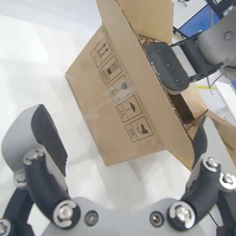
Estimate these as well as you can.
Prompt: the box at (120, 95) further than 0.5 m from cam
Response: No

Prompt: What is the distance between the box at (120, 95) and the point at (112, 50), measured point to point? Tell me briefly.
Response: That's roughly 0.076 m.

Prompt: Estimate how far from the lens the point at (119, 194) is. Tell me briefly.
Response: Somewhere near 0.345 m.

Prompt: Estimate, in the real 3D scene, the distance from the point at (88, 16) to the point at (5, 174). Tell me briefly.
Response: Just about 1.962 m.

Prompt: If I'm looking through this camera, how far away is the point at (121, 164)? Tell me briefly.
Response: 0.379 m.

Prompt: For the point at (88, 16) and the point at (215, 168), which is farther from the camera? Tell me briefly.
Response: My answer is the point at (88, 16).

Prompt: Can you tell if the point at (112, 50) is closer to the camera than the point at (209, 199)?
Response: No

